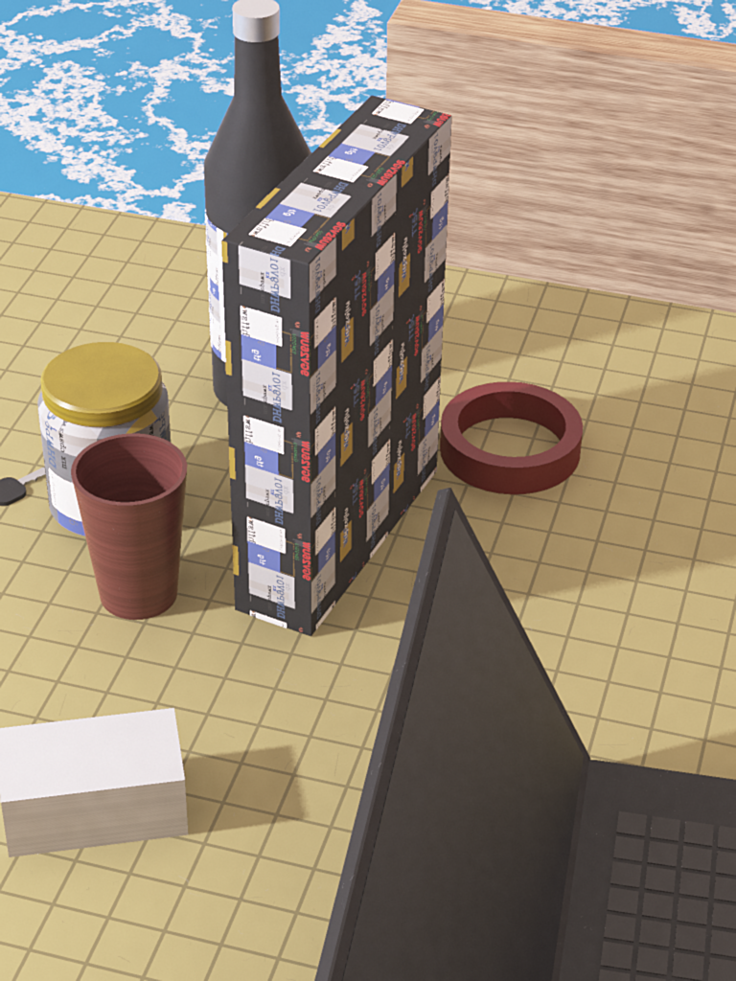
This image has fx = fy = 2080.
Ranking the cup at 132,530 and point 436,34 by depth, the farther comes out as point 436,34.
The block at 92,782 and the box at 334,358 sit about 0.28 meters from each other.
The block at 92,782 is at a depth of 1.16 meters.
